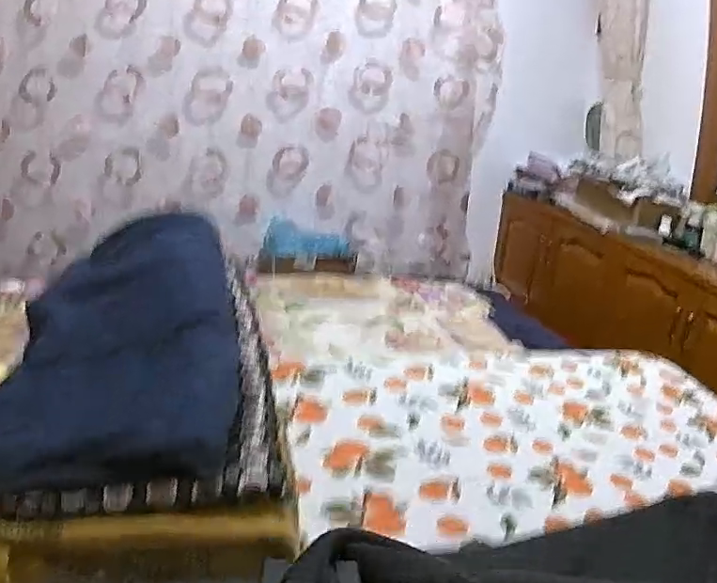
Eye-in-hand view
> What's the depth of pixel (135, 486) in this frame?
A. 0.46 m B. 0.15 m C. 0.80 m D. 0.26 m
D.
> dist pixel (538, 315) to pixel (135, 486)?
A. 1.40 m B. 0.88 m C. 3.56 m D. 2.23 m
D.
> Depth estimate for pixel (538, 315), please.
A. 5.56 m B. 3.59 m C. 2.32 m D. 8.61 m
C.
> Does pixel (544, 248) fall at a range of less than 5 m from the camera?
A. No B. Yes
B.
> From the camera, how far is pixel (199, 151)?
A. 1.35 m B. 3.24 m C. 2.09 m D. 5.03 m
C.
> Pixel (226, 148) closer than 0.9 m to the lens?
A. Yes B. No
B.
> Between pixel (294, 252) and pixel (226, 148), what's the distance?
A. 0.48 m B. 0.32 m C. 1.09 m D. 0.72 m
A.
